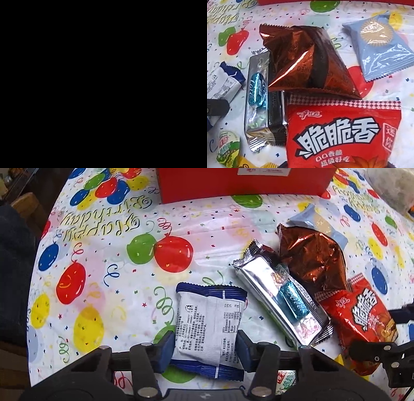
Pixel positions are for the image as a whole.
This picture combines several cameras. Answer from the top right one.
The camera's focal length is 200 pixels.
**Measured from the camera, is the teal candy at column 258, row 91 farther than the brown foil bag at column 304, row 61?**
yep

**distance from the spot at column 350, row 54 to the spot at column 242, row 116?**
roughly 14.0 centimetres

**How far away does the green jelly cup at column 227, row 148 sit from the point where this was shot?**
roughly 18.3 centimetres

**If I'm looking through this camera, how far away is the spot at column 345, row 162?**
roughly 12.1 centimetres

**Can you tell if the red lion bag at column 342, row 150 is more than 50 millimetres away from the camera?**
yep

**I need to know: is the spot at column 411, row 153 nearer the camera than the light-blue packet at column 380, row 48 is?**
yep

